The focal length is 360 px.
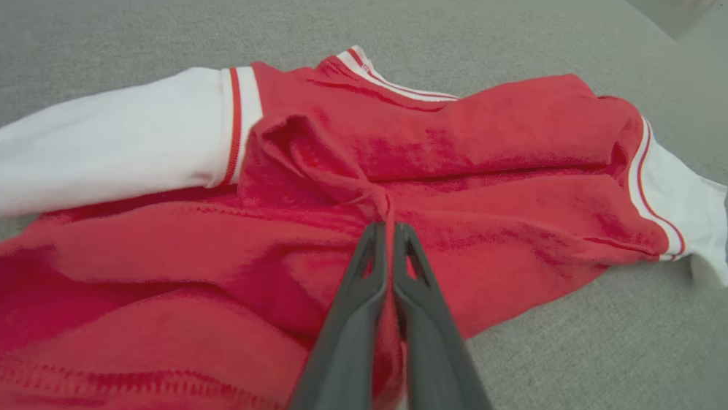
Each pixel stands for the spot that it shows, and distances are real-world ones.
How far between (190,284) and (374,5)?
0.279 meters

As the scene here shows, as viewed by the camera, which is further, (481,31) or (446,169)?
(481,31)

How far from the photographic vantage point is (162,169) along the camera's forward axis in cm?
15.3

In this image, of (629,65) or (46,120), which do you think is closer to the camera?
(46,120)

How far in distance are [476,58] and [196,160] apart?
242 millimetres

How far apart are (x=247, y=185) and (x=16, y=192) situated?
9.1 centimetres

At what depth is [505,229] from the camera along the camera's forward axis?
0.183m

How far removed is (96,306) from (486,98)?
0.224m

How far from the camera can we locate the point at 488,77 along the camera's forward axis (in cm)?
28.3

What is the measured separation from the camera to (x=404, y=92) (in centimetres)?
23.4

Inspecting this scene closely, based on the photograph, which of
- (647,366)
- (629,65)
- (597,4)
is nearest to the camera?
(647,366)

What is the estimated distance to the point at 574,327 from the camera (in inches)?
7.46

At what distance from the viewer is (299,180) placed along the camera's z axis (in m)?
0.160

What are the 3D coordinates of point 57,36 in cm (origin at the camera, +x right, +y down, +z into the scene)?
(-18.8, -10.4, 21.8)

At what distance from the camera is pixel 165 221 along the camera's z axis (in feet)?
0.461

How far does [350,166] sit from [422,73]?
5.66 inches

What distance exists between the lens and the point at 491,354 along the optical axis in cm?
17.0

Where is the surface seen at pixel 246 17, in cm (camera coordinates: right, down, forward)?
(-8.5, -13.7, 26.4)

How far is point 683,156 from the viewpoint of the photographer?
0.304 metres

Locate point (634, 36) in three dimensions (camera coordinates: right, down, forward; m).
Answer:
(0.340, -0.213, 0.427)

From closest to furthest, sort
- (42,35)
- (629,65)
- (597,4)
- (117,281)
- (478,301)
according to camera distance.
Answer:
(117,281), (478,301), (42,35), (629,65), (597,4)

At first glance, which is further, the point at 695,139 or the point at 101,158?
the point at 695,139

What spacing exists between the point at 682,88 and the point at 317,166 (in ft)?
1.491
